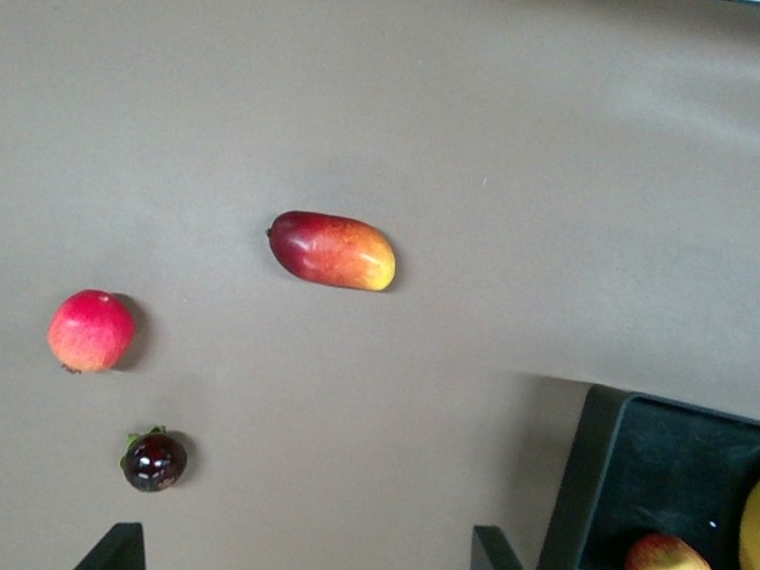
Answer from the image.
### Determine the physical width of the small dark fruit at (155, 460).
6.3 cm.

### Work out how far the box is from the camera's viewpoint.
54.2 cm.

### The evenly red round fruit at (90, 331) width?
7.8 cm.

